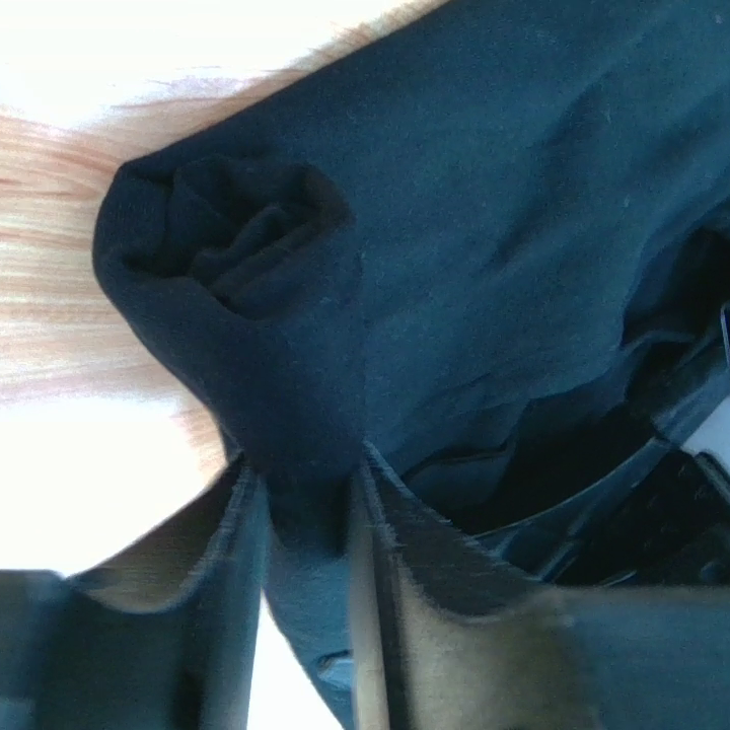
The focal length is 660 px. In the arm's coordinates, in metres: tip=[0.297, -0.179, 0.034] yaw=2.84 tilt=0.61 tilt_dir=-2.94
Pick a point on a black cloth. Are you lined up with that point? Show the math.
Black cloth: at (247, 289)
Where the gripper would land, going straight down: (262, 405)
Gap right in the picture ≈ -0.012 m
Gap up in the picture ≈ 0.045 m
Picture right, in the arm's axes = (cos(yaw), sin(yaw)) = (cos(2.84), sin(2.84)) = (-0.955, 0.297)
Picture up, in the arm's axes = (-sin(yaw), cos(yaw)) = (-0.297, -0.955)
Move = gap right × picture right + gap up × picture up = -0.012 × (-0.955, 0.297) + 0.045 × (-0.297, -0.955) = (-0.002, -0.047) m
New position = tip + move = (0.297, -0.179) + (-0.002, -0.047) = (0.295, -0.226) m
Distance to move = √((-0.002)² + (-0.047)²) = 0.047 m
Lined up (within 0.02 m)? 0.047 ≥ 0.02, so no
